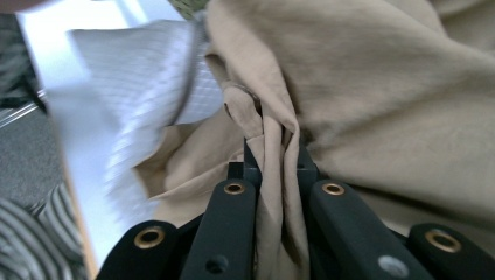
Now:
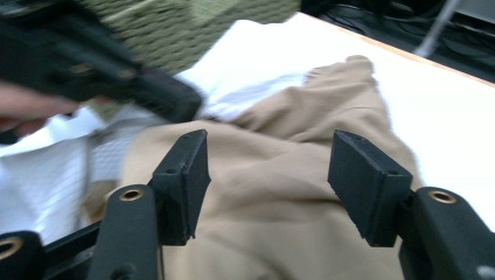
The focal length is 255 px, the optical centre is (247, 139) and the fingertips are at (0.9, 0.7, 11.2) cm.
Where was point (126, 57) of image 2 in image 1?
out of view
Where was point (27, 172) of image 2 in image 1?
[107, 58]
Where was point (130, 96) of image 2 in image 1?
out of view
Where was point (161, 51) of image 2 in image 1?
out of view
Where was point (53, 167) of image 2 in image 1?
[145, 59]
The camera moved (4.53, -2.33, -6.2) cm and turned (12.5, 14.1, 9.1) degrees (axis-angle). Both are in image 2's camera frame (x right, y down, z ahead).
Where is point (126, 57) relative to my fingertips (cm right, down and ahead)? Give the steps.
Same point in image 1: out of view, so can't triangulate
Estimated depth ≈ 14.3 cm
Right of the camera = (x − centre x) × depth / focal length = (126 − 247) × 14.3 / 255 = -6.8 cm
Down from the camera = (y − centre y) × depth / focal length = (57 − 139) × 14.3 / 255 = -4.6 cm
Offset = (right, down, depth) − fingertips = (-6.8, -4.6, 14.3) − (0.9, 0.7, 11.2) = (-7.7, -5.3, 3.1) cm
Between the fingers? no
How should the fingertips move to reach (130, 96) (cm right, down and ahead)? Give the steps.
Same point in image 1: out of view, so can't triangulate
Estimated depth ≈ 14.3 cm
Right of the camera = (x − centre x) × depth / focal length = (130 − 247) × 14.3 / 255 = -6.6 cm
Down from the camera = (y − centre y) × depth / focal length = (96 − 139) × 14.3 / 255 = -2.4 cm
Offset = (right, down, depth) − fingertips = (-6.6, -2.4, 14.3) − (0.9, 0.7, 11.2) = (-7.5, -3.1, 3.1) cm
Between the fingers? no
